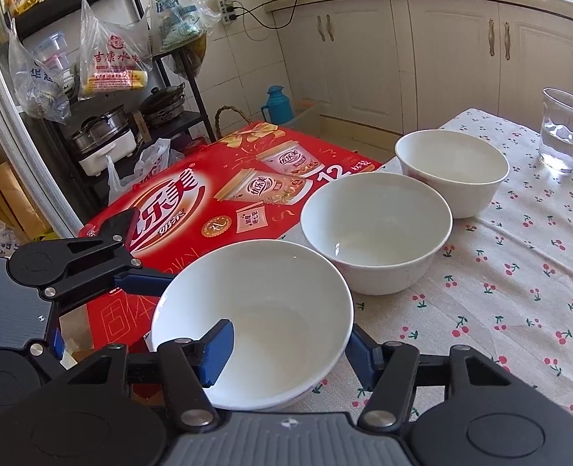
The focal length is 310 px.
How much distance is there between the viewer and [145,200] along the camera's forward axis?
0.49 meters

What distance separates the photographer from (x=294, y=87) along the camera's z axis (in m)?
1.79

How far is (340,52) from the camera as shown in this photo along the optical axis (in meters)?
1.36

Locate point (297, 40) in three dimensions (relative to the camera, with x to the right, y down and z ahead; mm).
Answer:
(61, -1087, 1506)

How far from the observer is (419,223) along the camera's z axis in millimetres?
233

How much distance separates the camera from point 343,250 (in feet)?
0.87

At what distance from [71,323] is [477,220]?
72.0 centimetres

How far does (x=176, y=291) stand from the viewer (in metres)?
0.17

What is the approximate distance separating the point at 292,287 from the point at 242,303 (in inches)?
1.29

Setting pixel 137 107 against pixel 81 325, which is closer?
pixel 81 325

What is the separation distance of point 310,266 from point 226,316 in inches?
2.37

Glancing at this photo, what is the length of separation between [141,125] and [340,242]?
1.16 metres

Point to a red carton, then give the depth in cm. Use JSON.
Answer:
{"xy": [217, 204], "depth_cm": 42.9}

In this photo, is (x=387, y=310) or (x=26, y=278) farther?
(x=387, y=310)

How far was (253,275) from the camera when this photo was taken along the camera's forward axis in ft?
0.60

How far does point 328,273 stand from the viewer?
161mm

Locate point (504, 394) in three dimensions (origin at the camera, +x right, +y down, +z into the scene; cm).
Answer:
(5.2, 3.7, 5.3)

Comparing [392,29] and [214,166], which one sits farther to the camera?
[392,29]
